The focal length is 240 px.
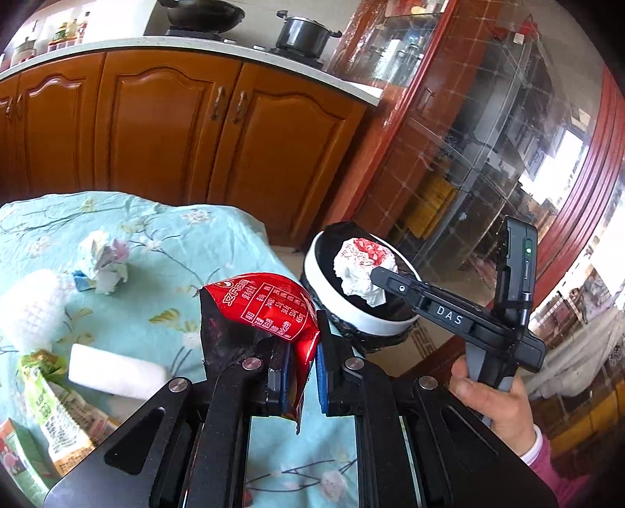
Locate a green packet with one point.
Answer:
[51, 406]

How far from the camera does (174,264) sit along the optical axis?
264 millimetres

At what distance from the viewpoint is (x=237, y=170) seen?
2.513 ft

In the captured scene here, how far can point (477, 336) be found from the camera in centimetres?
11.4

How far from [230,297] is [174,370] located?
13.6 centimetres

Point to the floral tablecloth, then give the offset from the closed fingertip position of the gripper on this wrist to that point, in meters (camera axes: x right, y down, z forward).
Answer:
(164, 250), offset (-0.172, -0.043, 0.141)

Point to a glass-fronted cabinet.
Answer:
(405, 49)

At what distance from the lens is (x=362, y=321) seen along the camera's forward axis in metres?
0.279

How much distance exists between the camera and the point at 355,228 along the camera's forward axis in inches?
15.84

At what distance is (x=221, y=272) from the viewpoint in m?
0.283

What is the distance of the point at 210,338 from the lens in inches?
4.05

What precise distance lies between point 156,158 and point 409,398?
848 mm

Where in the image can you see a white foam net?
[27,308]

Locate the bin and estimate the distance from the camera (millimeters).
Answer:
[374, 320], 273 millimeters

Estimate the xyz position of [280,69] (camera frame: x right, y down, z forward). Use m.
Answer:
(-0.061, -0.558, 0.556)

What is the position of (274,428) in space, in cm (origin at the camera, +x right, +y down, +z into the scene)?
(-2.2, 14.6, 16.8)

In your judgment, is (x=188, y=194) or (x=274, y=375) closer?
(x=274, y=375)

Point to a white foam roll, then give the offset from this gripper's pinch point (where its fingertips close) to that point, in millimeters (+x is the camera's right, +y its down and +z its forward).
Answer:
[116, 371], offset (-124, 42, -16)

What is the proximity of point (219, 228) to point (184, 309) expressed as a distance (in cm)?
15.1

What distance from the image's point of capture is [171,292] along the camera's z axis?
235mm

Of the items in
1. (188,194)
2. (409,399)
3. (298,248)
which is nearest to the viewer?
(409,399)

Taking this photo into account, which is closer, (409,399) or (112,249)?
(409,399)

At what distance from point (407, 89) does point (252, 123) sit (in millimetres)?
525
